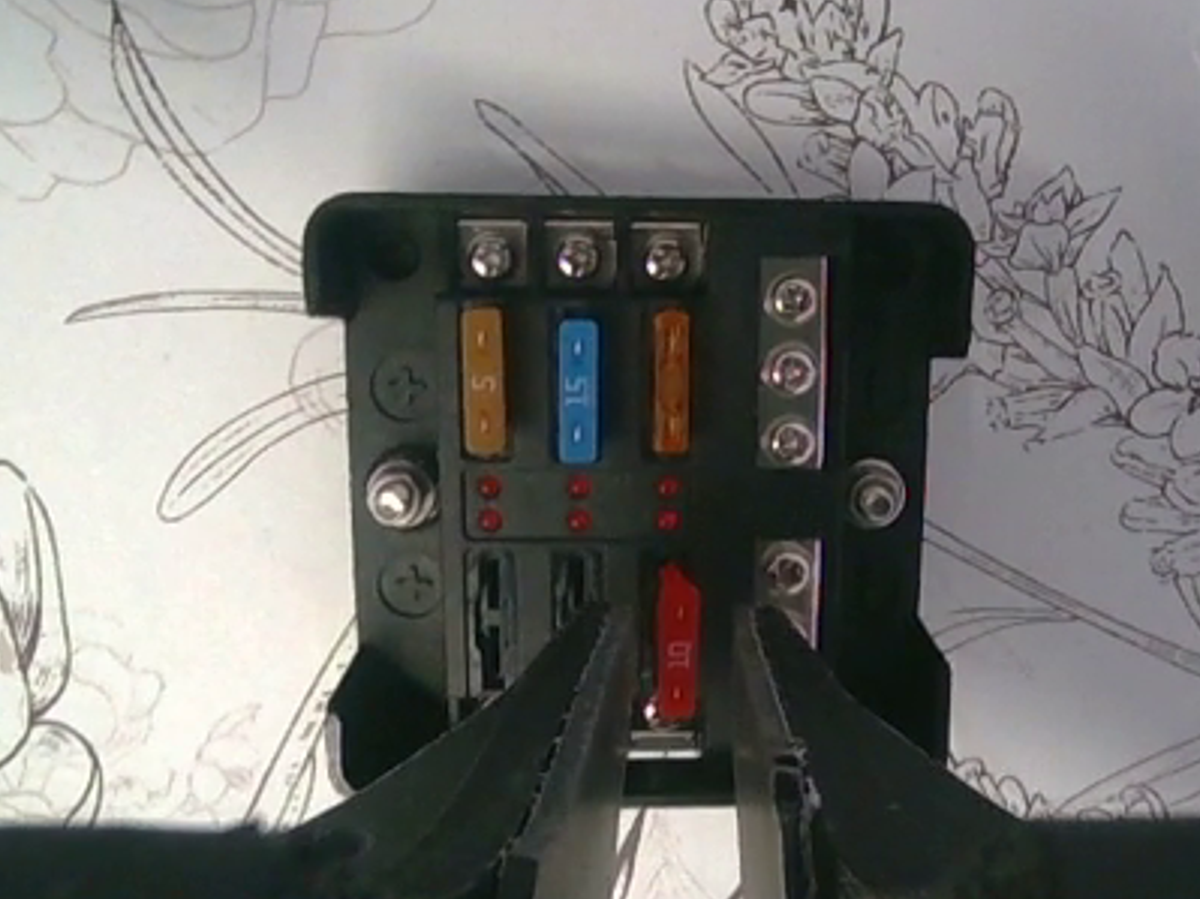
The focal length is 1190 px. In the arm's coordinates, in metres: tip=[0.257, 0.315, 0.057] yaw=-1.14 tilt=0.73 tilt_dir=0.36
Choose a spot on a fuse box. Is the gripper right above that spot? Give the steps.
Fuse box: pixel (639, 482)
Going straight down, the gripper lands at: (649, 595)
Error right in the picture: about -0.001 m
Error up in the picture: about 0.016 m
Picture right, in the arm's axes = (cos(yaw), sin(yaw)) = (cos(-1.14), sin(-1.14)) = (0.418, -0.909)
Picture up, in the arm's axes = (-sin(yaw), cos(yaw)) = (0.909, 0.418)
Move = error right * picture right + error up * picture up = -0.001 * (0.418, -0.909) + 0.016 * (0.909, 0.418) = (0.014, 0.008) m
Goal = tip + move = (0.257, 0.315) + (0.014, 0.008) = (0.271, 0.323) m
Distance to move = sqrt(0.014^2 + 0.008^2) = 0.016 m
Lined up (within 0.02 m)? 0.016 < 0.02, so yes
